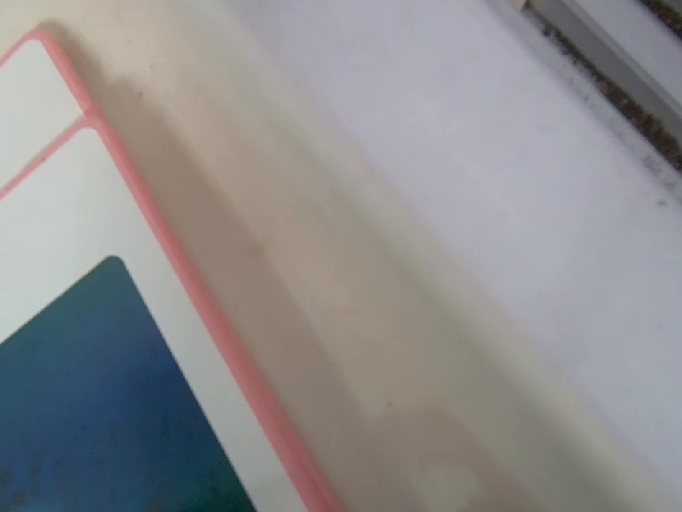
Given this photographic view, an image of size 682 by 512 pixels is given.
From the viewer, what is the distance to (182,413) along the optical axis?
94 millimetres

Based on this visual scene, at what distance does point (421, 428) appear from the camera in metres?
0.099

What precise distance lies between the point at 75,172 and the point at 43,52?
0.028m

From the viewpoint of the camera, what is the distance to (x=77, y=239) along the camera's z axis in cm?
9.9

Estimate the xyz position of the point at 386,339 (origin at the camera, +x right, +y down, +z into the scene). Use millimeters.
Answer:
(9, 16, 101)

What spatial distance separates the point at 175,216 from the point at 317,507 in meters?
0.065

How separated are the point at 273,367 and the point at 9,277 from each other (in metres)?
0.063

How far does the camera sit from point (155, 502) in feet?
0.302

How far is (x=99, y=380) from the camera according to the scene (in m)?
0.096

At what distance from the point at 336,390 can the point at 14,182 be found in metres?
0.085

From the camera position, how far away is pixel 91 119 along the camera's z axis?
0.102 m

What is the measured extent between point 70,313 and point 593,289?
10.3 cm

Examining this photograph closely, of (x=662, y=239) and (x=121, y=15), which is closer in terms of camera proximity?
(x=662, y=239)

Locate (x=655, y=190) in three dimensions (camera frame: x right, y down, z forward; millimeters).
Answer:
(53, -10, 92)

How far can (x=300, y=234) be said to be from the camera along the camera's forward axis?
10.4 cm

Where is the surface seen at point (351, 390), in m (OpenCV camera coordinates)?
(0.002, 0.027, 0.101)

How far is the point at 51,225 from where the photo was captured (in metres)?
0.100

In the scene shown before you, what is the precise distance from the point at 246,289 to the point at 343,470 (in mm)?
41

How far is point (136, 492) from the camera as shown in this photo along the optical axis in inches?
3.64
